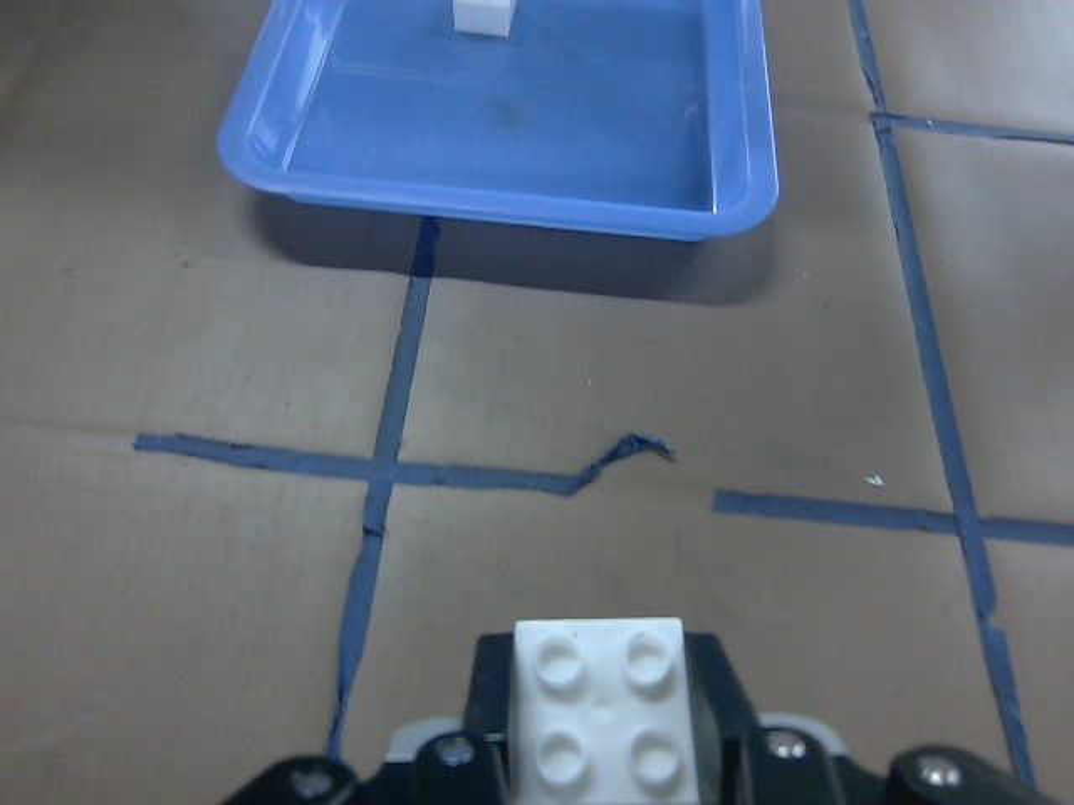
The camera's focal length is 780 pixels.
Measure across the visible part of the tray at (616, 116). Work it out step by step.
Real size: about 26.8 cm
Opposite edges: (225, 119), (771, 119)
Size in the image = 771 - 225 = 546 px
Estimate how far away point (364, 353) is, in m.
0.346
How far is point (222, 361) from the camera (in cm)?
34.1
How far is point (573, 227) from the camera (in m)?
0.355
